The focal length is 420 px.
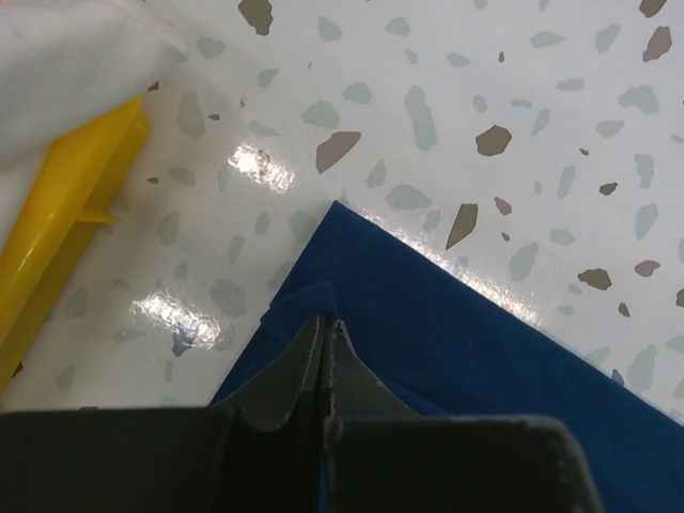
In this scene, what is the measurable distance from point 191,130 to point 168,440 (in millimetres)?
192

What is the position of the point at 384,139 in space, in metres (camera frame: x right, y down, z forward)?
(0.017, -0.059, 0.205)

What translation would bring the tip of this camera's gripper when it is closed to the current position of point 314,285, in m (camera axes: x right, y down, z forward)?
(-0.009, -0.012, 0.058)

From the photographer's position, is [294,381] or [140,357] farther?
[140,357]

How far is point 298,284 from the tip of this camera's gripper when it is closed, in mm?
61

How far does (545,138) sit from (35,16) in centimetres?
21.0

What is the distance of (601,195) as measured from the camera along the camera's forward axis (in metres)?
0.216

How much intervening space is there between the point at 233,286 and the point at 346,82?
4.49 inches

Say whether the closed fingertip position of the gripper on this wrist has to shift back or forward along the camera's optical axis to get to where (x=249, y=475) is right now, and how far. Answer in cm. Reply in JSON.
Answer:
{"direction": "back", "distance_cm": 10.2}

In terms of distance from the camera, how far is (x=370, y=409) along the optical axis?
0.074 metres

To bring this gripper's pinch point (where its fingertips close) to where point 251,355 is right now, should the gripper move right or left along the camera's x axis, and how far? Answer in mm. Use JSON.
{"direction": "left", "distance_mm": 40}

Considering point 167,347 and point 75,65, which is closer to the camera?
point 75,65

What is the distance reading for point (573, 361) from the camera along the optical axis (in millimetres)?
219

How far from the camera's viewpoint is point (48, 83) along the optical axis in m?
0.113

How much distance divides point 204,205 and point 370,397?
0.492ft

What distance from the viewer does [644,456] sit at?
0.740 feet

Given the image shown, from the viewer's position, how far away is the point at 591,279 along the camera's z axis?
218mm

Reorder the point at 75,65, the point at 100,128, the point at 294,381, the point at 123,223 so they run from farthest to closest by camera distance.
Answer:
the point at 123,223, the point at 100,128, the point at 75,65, the point at 294,381

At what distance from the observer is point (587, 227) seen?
216 mm

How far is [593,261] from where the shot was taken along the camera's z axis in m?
0.218

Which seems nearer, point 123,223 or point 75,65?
point 75,65

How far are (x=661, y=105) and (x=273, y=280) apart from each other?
0.724 feet

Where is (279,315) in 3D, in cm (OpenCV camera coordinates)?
(-3.4, 2.7, 20.5)

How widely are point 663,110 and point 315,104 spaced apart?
18.2 cm

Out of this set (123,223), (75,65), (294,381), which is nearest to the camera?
(294,381)

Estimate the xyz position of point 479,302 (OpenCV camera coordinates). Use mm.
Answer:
(67, 22, 213)

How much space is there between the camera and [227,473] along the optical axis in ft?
0.125
